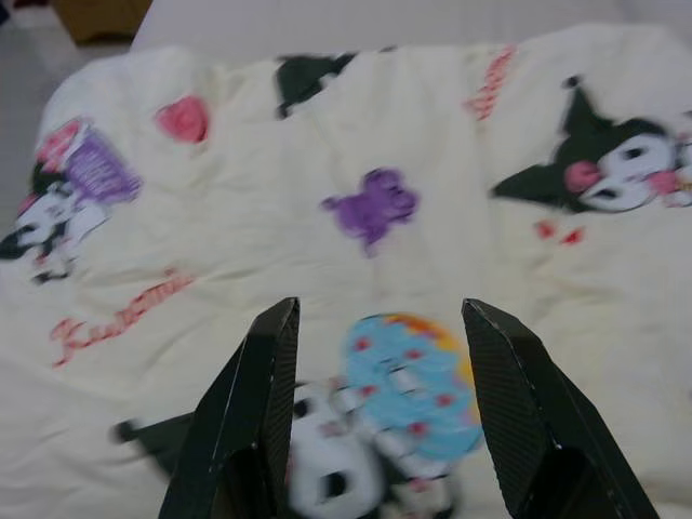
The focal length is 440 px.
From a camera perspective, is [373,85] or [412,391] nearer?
[412,391]

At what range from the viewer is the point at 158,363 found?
15.71 inches

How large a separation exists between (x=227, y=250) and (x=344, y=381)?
190 millimetres

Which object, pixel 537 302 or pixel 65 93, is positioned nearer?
pixel 537 302

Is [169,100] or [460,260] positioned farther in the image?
[169,100]

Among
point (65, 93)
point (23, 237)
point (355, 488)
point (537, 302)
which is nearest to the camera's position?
point (355, 488)

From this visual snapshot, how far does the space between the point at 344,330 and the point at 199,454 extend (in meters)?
0.343

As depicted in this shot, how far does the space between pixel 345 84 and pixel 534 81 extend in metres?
0.242

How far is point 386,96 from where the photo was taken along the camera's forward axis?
57.1cm

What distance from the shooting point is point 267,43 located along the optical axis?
74.3 centimetres

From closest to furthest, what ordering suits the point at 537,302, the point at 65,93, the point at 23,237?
the point at 537,302 < the point at 23,237 < the point at 65,93

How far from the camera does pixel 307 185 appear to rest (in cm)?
50.9

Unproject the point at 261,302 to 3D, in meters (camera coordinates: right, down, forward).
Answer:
(-0.079, 0.037, 0.432)

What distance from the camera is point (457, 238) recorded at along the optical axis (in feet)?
1.509

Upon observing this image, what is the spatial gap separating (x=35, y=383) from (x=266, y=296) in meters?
0.214

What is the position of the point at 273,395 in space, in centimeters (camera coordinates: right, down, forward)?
(-1.2, 2.3, 7.8)

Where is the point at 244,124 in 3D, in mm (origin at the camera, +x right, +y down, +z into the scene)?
(-124, -176, 562)

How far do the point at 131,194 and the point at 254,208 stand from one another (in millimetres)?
147

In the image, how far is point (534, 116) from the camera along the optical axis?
0.537 m

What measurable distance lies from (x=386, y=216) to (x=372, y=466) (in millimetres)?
247

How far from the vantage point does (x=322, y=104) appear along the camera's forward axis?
57.1 cm

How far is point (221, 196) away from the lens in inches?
20.00

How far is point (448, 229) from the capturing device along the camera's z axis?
0.467 meters
